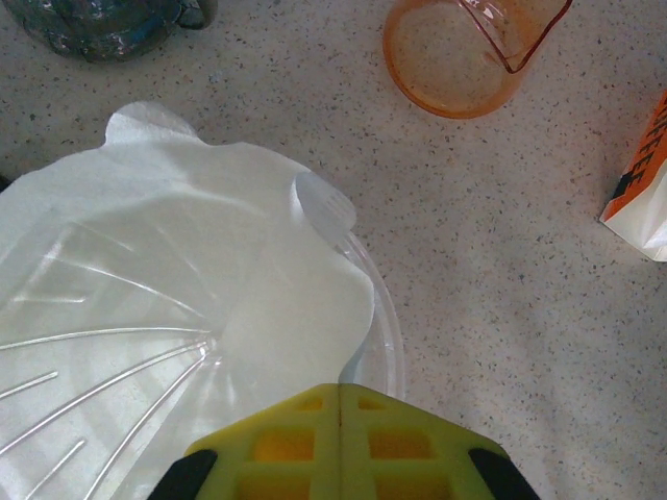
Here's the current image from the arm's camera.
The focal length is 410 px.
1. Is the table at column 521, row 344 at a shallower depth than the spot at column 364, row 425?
no
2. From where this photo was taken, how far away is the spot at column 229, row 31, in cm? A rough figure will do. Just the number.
28
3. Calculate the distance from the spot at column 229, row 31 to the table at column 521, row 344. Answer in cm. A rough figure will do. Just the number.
30
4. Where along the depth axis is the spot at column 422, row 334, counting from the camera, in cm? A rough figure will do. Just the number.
28
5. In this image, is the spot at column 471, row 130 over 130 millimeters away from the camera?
yes
